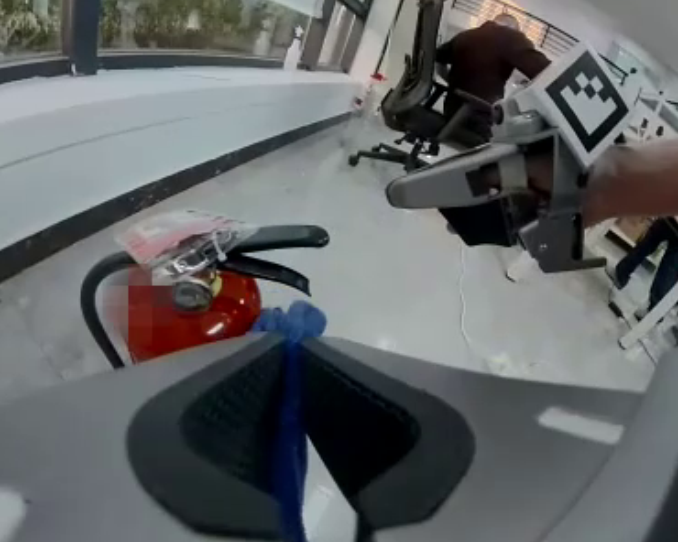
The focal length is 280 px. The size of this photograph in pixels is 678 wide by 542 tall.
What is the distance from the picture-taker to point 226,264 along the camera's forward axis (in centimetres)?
18.7

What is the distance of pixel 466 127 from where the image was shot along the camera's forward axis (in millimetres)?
1244

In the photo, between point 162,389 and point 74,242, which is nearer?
point 162,389

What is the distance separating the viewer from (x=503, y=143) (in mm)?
190

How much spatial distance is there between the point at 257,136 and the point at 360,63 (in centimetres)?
198.0

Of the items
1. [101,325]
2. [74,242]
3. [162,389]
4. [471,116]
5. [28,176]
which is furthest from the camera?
[471,116]

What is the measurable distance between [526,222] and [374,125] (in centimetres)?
258.3

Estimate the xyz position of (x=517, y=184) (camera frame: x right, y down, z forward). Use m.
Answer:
(0.131, -0.056, 0.182)

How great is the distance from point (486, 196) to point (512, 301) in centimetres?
117.4

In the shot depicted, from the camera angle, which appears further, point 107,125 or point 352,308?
point 352,308

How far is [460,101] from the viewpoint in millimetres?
1161

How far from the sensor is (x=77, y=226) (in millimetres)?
537

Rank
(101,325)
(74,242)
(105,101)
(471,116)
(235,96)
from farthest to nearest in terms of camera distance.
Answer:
(471,116)
(235,96)
(74,242)
(105,101)
(101,325)

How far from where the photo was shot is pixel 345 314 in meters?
0.802

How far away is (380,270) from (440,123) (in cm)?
85.8

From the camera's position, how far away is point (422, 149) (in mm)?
1525

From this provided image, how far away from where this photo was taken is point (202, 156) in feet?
2.840

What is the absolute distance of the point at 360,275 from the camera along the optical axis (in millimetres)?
936

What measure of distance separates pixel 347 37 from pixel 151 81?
2359 mm

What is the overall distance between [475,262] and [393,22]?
94.21 inches

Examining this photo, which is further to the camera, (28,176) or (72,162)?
(72,162)

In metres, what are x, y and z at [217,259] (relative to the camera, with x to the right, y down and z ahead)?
(-0.082, -0.006, 0.178)

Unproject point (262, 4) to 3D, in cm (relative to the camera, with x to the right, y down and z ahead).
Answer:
(-35.0, -138.5, 98.1)
